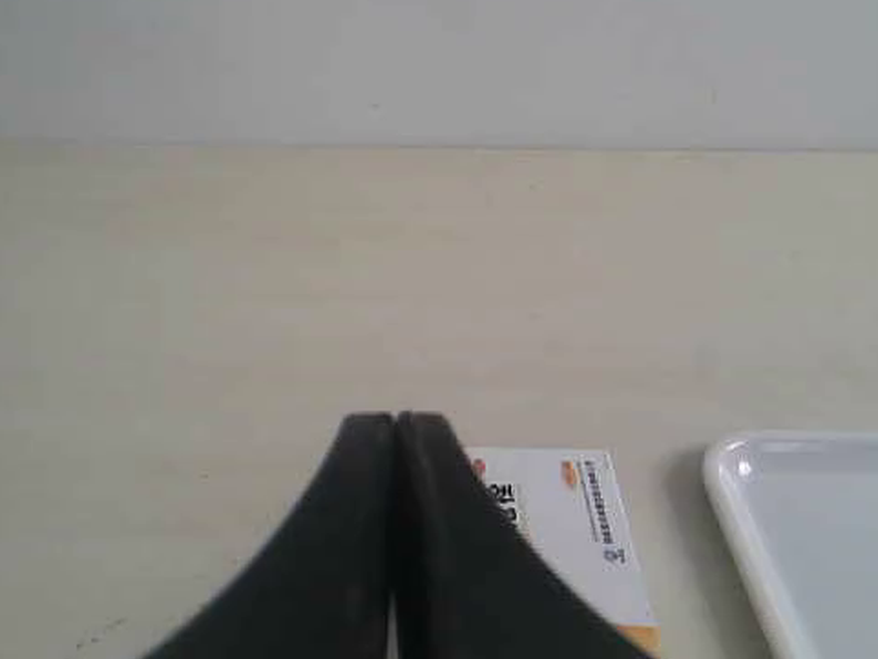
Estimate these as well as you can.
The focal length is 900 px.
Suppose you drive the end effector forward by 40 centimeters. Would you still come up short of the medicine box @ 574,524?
no
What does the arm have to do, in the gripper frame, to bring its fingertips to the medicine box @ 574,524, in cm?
right: 7.0 centimeters, down: 16.1 centimeters and forward: 19.5 centimeters
